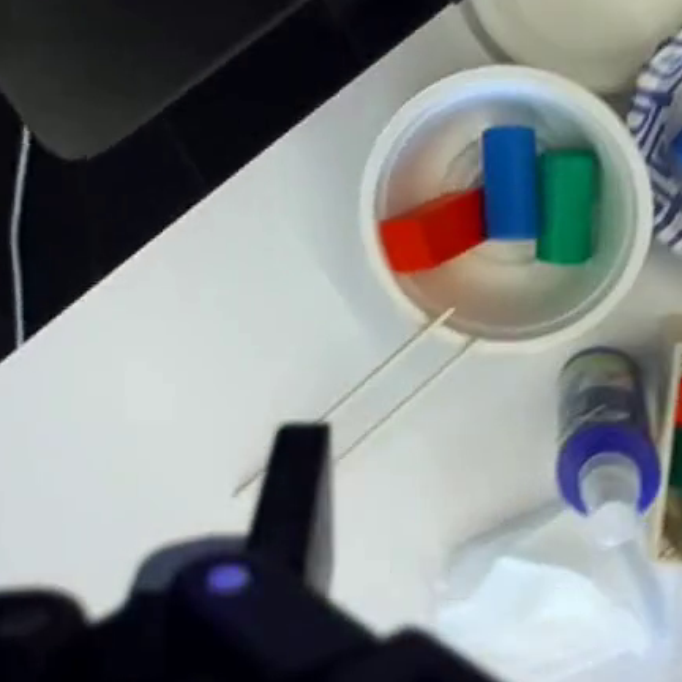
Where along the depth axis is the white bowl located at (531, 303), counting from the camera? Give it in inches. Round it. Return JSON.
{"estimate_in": 26}
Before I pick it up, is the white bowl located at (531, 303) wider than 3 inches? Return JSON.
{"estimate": true}
